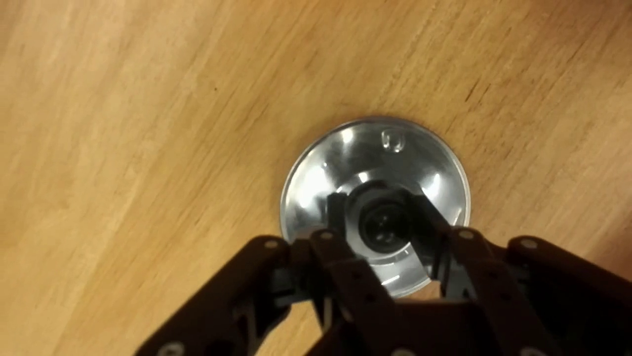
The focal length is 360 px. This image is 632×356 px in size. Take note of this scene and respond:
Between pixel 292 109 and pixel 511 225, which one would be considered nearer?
pixel 292 109

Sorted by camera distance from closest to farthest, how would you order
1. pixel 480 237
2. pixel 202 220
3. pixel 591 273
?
pixel 591 273 → pixel 480 237 → pixel 202 220

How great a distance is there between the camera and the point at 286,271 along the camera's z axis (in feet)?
0.375

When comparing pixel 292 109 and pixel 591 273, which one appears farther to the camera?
pixel 292 109

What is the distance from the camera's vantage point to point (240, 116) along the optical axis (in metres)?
0.173

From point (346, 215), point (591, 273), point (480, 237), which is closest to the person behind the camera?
point (591, 273)

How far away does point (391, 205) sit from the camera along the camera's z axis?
0.524 feet

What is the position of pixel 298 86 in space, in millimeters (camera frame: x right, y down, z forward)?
(-9, -44, 172)

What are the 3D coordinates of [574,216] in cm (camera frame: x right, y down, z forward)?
(13.9, 2.0, 19.5)

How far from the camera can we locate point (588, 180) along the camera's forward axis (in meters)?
0.191

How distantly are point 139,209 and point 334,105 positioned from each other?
0.358ft

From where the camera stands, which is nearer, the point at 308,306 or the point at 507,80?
the point at 507,80

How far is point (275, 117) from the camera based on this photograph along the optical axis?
0.572 feet

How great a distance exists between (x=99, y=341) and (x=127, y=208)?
0.252ft

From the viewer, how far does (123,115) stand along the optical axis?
170mm

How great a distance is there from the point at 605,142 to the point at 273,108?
0.561 ft

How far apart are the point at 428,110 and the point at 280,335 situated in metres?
0.144

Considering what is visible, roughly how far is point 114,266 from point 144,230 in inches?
1.01

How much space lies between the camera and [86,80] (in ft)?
0.544

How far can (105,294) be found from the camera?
18.9cm

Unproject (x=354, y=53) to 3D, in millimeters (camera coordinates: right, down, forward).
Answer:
(18, -59, 170)

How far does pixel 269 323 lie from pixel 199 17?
133 millimetres

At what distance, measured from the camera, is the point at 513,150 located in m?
0.185
